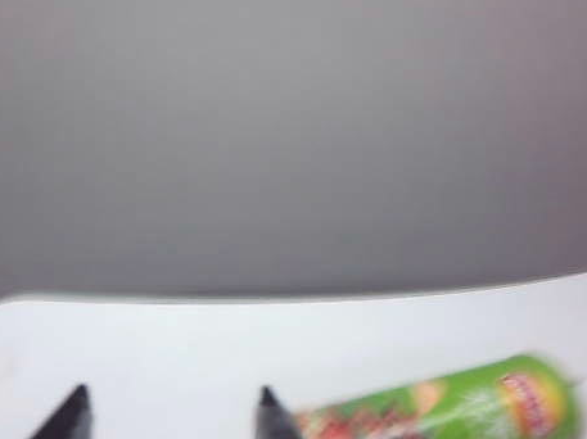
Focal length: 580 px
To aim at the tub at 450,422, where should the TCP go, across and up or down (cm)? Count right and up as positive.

13.7, -21.4

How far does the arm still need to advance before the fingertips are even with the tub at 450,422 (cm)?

16.6

